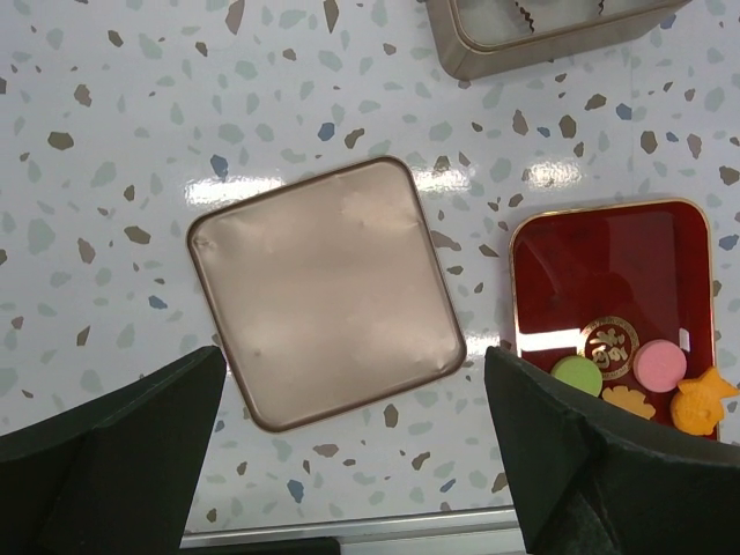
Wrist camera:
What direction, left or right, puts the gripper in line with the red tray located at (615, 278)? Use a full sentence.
To grasp the red tray, the jaws have to slide right.

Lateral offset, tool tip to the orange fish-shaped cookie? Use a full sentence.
Centering the tool tip on the orange fish-shaped cookie calls for a sideways translation of 27.4 cm to the right.

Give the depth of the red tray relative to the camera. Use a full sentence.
The z-distance from the camera to the red tray is 37.8 cm.

